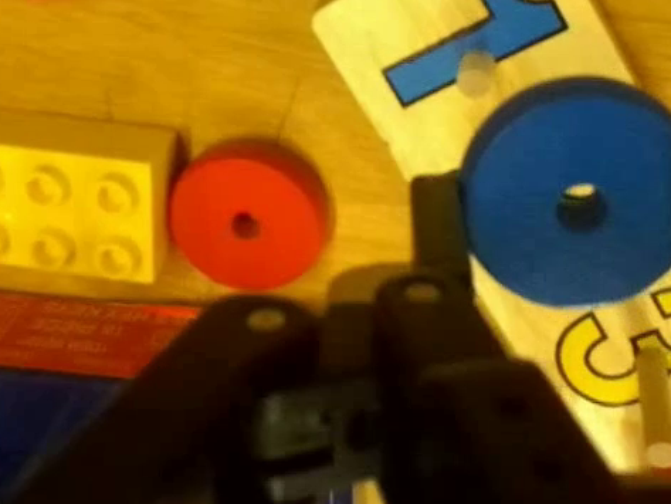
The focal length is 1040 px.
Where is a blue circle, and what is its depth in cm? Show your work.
Pixel: (573, 246)
Opposite edges: (569, 78), (594, 304)
Apparent size = √((594 − 569)² + (304 − 78)²) = 227 px
Physical size ≈ 3.6 cm
Depth = focal length × physical size ÷ apparent size = 1040 × 3.6 ÷ 227 = 16.5 cm
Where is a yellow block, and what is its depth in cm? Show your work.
Pixel: (37, 199)
Opposite edges: (15, 266), (32, 115)
Apparent size = √((32 − 15)² + (266 − 115)²) = 152 px
Physical size ≈ 3.5 cm
Depth = focal length × physical size ÷ apparent size = 1040 × 3.5 ÷ 152 = 23.9 cm
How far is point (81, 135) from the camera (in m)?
0.236
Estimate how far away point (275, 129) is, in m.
0.240
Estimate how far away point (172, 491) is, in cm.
9.2
